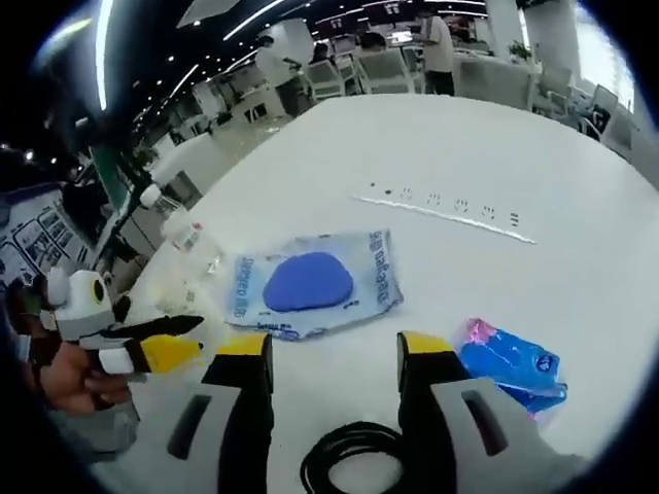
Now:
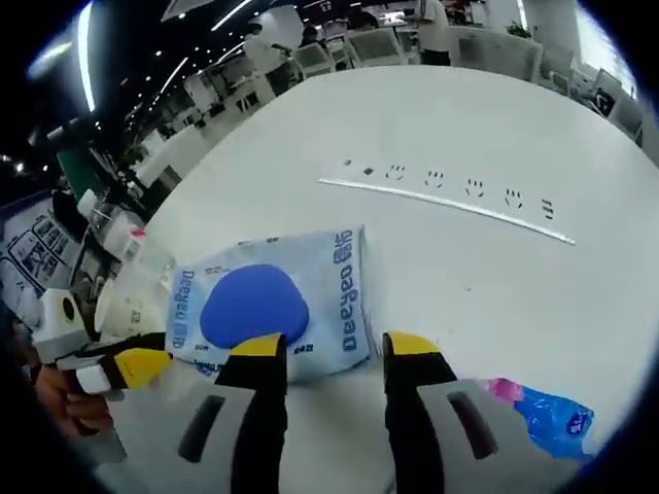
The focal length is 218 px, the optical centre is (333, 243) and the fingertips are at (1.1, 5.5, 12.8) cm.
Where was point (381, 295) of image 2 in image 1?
[404, 274]
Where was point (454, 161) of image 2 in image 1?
[459, 184]
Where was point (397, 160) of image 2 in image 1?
[408, 182]
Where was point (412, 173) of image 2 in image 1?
[421, 192]
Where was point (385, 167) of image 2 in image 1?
[399, 189]
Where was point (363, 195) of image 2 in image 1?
[387, 209]
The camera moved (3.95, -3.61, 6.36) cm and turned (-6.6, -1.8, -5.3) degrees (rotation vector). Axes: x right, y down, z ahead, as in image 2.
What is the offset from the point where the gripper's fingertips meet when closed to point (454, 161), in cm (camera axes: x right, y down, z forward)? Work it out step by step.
Match in image 1: (459, 184)
Lens distortion: too large to triangulate
Estimated depth ≈ 22.9 cm
Right of the camera ≈ 15.2 cm
Down from the camera ≈ -10.4 cm
Offset = (right, down, depth) - fingertips = (15.2, -10.4, 22.9) - (1.1, 5.5, 12.8) = (14.1, -15.9, 10.1) cm
Would the fingertips close on that exact spot? no
